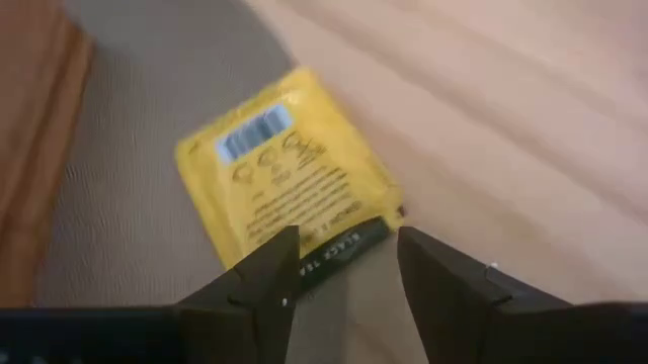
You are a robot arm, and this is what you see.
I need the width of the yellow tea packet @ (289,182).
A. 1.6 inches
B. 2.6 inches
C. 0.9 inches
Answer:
B
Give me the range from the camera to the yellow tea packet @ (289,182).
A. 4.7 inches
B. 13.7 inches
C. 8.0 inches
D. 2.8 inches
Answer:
A
